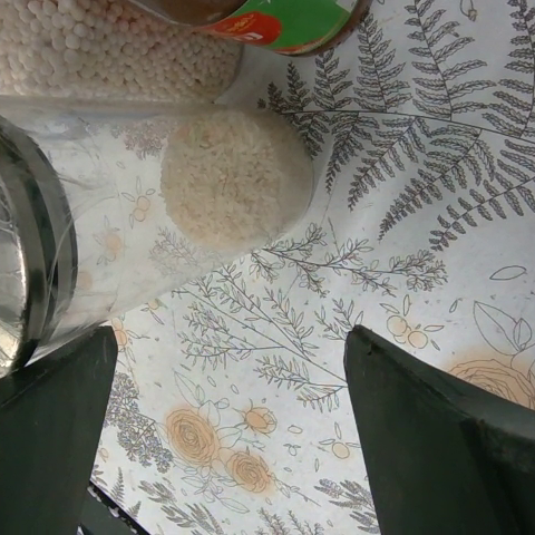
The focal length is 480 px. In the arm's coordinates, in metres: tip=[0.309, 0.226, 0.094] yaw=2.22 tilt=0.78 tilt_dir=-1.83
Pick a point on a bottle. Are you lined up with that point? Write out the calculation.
Bottle: at (293, 27)
Going straight down, the gripper lands at: (331, 264)
Offset right in the image ≈ -0.001 m
Offset up in the image ≈ 0.093 m
Image right, in the arm's axes = (cos(yaw), sin(yaw)) = (cos(2.22), sin(2.22)) = (-0.605, 0.797)
Image up, in the arm's axes = (-sin(yaw), cos(yaw)) = (-0.797, -0.605)
Move = offset right × image right + offset up × image up = -0.001 × (-0.605, 0.797) + 0.093 × (-0.797, -0.605) = (-0.074, -0.057) m
Goal = tip + move = (0.309, 0.226) + (-0.074, -0.057) = (0.235, 0.169) m
Distance to move = √((-0.074)² + (-0.057)²) = 0.093 m
Lined up (within 0.02 m)? 0.093 ≥ 0.02, so no
